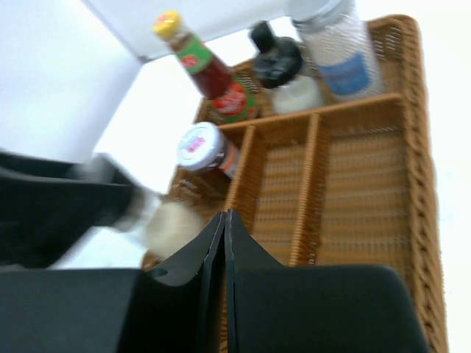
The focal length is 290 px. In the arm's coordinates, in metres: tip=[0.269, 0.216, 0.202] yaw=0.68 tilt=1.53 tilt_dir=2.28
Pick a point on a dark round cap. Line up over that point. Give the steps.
Dark round cap: pixel (262, 36)
Going straight down, the gripper lands at: (329, 294)
Offset right in the image ≈ 0.021 m (measured in the arm's xy plane; from this camera angle, the point appears left of the landing spot)
Offset up in the image ≈ 0.213 m
Image right, in the arm's axes = (cos(yaw), sin(yaw)) = (cos(0.68), sin(0.68)) = (0.778, 0.629)
Image up, in the arm's axes = (-sin(yaw), cos(yaw)) = (-0.629, 0.778)
Move = offset right * image right + offset up * image up = 0.021 * (0.778, 0.629) + 0.213 * (-0.629, 0.778) = (-0.118, 0.179) m
Goal = tip + move = (0.269, 0.216) + (-0.118, 0.179) = (0.151, 0.395) m
Length of the move = sqrt((-0.118)^2 + 0.179^2) = 0.214 m
Lined up before moving (within 0.02 m)? 0.214 >= 0.02, so no
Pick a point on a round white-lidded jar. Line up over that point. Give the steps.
Round white-lidded jar: pixel (334, 33)
Going straight down, the gripper lands at: (329, 294)
Offset right in the image ≈ 0.082 m
Offset up in the image ≈ 0.186 m
Image right, in the arm's axes = (cos(yaw), sin(yaw)) = (cos(0.68), sin(0.68)) = (0.778, 0.629)
Image up, in the arm's axes = (-sin(yaw), cos(yaw)) = (-0.629, 0.778)
Move = offset right * image right + offset up * image up = 0.082 * (0.778, 0.629) + 0.186 * (-0.629, 0.778) = (-0.053, 0.196) m
Goal = tip + move = (0.269, 0.216) + (-0.053, 0.196) = (0.216, 0.412) m
Length of the move = sqrt((-0.053)^2 + 0.196^2) = 0.203 m
Lined up before moving (within 0.02 m)? 0.203 >= 0.02, so no
